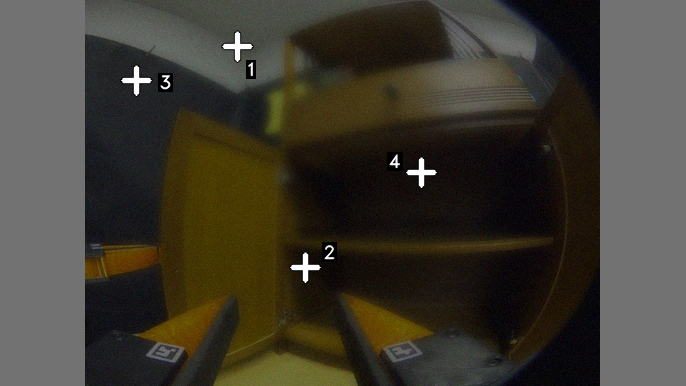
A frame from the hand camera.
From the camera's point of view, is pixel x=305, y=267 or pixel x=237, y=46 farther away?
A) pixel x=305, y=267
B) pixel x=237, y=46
B
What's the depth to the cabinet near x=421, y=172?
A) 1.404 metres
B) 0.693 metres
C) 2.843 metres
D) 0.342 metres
B
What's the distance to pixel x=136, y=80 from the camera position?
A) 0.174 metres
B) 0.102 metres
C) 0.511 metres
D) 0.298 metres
C
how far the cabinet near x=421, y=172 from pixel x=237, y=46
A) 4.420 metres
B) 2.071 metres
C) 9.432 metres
B
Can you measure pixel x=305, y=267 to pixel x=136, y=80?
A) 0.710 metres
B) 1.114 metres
B
